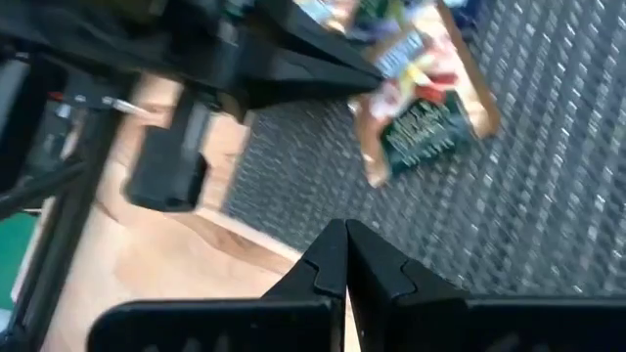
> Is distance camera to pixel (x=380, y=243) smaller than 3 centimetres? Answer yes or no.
No.
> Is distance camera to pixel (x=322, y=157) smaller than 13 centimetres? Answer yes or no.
No.
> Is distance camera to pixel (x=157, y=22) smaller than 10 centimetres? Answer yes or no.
No.
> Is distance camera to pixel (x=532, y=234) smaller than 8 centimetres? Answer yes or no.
No.
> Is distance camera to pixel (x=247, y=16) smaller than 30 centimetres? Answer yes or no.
Yes.
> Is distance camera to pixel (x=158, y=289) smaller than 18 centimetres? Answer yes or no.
No.
